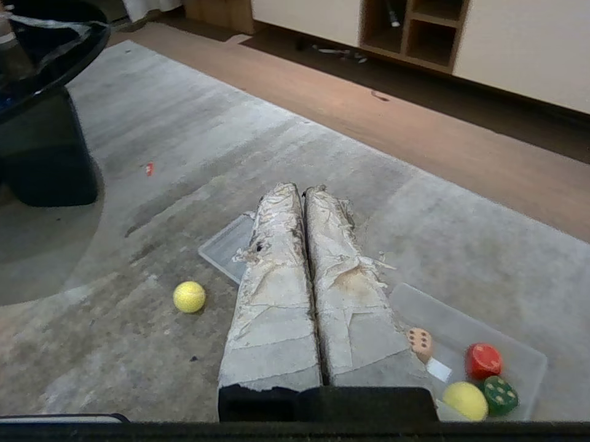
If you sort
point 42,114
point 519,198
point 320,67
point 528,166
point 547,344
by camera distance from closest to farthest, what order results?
point 547,344
point 42,114
point 519,198
point 528,166
point 320,67

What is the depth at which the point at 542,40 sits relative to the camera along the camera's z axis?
1.10 meters

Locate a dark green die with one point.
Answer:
(498, 394)

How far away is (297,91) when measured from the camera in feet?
4.92

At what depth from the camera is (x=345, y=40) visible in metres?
1.52

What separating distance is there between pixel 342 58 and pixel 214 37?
66.8cm

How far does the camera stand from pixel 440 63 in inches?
51.73

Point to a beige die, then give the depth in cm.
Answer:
(420,343), 71.9 cm

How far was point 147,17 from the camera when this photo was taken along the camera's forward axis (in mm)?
2126

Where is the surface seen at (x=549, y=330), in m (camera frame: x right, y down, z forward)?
(0.488, 0.212, 0.790)

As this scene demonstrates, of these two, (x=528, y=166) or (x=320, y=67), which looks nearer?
(x=528, y=166)

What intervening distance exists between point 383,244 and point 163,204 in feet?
1.95

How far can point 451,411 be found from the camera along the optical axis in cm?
63.2

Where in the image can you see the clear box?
[456,313]

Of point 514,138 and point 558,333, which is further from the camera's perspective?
point 514,138

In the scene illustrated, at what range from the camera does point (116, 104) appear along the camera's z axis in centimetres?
149.0

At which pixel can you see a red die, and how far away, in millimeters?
(483, 360), 695 millimeters

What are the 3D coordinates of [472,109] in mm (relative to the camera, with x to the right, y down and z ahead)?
(586, -371, 1359)

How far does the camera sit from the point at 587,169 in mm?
1129

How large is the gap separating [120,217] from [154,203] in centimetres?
9.7

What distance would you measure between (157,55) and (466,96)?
52.55 inches
